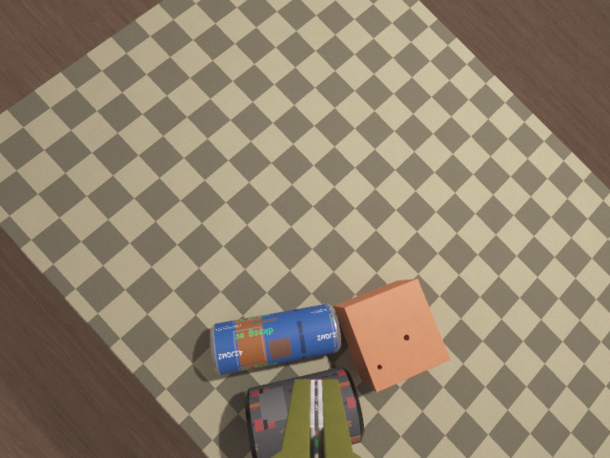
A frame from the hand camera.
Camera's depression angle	78 degrees
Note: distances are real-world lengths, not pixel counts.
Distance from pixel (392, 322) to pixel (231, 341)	166 mm
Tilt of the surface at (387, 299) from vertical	90 degrees
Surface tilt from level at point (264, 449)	17 degrees
